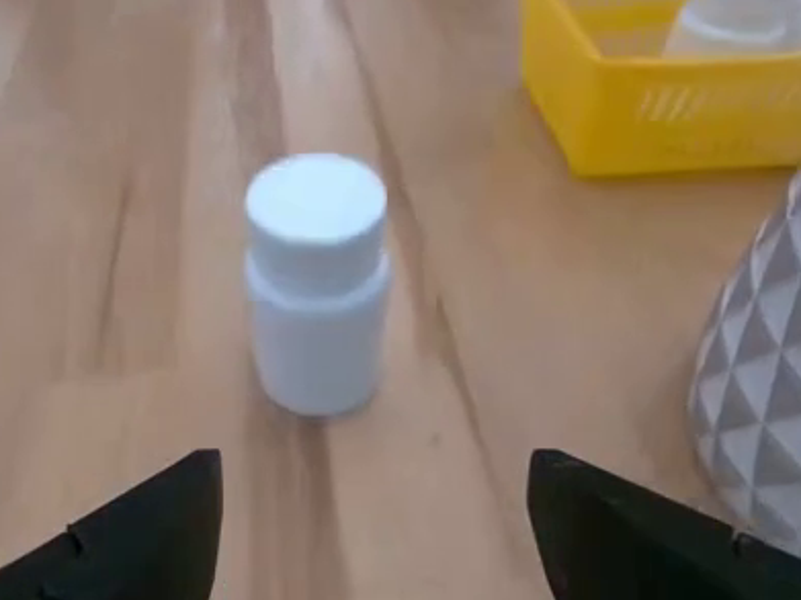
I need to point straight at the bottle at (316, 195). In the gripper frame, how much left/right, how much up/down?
It's 0.9 cm to the left and 3.6 cm up.

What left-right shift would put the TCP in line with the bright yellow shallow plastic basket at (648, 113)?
From here, 12.0 cm to the right.

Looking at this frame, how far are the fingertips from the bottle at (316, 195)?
8.7 cm in a straight line.

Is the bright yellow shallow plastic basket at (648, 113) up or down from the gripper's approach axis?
You'd move up.

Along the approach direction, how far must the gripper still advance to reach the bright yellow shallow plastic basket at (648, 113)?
17.7 cm ahead.

